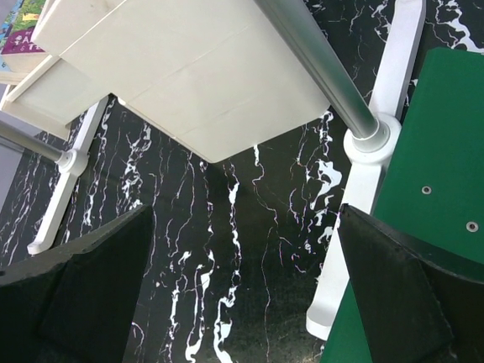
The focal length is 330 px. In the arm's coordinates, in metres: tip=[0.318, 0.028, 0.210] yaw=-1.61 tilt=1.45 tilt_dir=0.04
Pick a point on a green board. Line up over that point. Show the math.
Green board: pixel (454, 149)
Where the gripper would land: (365, 289)
Error right in the picture: about 0.095 m
Error up in the picture: about 0.068 m
Picture right, in the arm's axes = (cos(yaw), sin(yaw)) = (cos(-1.61), sin(-1.61)) = (-0.039, -0.999)
Picture up, in the arm's axes = (-sin(yaw), cos(yaw)) = (0.999, -0.039)
Move = error right * picture right + error up * picture up = 0.095 * (-0.039, -0.999) + 0.068 * (0.999, -0.039) = (0.064, -0.098) m
Target = tip + move = (0.318, 0.028) + (0.064, -0.098) = (0.382, -0.070) m
Distance to move = sqrt(0.064^2 + (-0.098)^2) = 0.117 m
Already lined up (within 0.02 m)? 0.117 >= 0.02, so no
